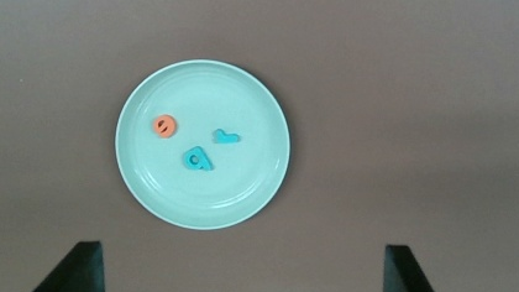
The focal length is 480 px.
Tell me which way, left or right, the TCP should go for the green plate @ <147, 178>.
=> Left.
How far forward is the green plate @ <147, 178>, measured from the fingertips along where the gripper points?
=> 39.3 centimetres.
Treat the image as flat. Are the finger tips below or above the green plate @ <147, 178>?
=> Below.
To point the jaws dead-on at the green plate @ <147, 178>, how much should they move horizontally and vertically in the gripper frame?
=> 14.2 centimetres to the left / 10.1 centimetres down.
